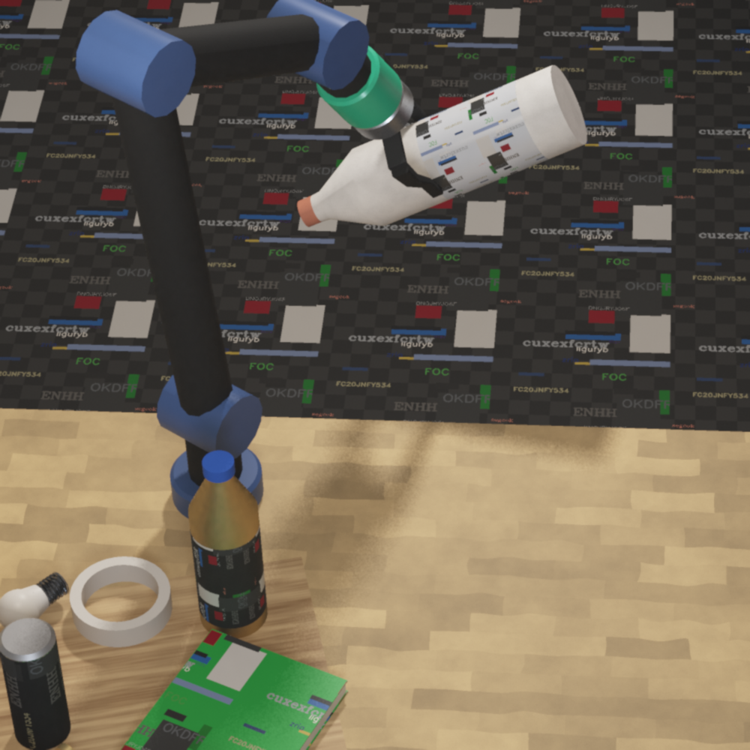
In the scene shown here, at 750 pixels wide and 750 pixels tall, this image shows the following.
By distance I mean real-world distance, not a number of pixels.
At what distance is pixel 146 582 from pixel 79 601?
0.248ft

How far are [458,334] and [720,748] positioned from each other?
4.899ft

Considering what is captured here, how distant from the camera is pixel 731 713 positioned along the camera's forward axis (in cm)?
264.5

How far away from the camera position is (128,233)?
4.23m

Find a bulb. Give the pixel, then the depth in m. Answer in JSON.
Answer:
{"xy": [32, 599], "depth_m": 2.735}

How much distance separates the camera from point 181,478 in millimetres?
2853

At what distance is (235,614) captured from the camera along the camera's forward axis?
8.900 ft

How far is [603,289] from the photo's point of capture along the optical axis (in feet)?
13.44

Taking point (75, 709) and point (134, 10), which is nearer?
point (75, 709)

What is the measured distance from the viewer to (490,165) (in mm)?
2904

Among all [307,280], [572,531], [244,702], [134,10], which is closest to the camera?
[244,702]

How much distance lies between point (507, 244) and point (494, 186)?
5.49 inches

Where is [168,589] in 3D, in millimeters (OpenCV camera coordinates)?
(-202, 210, 2754)

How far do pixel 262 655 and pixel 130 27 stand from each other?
0.63 meters

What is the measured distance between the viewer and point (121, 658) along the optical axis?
8.932ft

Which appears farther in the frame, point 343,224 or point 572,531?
point 343,224

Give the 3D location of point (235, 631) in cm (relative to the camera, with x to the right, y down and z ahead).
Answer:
(-13.5, 24.8, 272.9)

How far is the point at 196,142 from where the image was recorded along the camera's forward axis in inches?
172.81
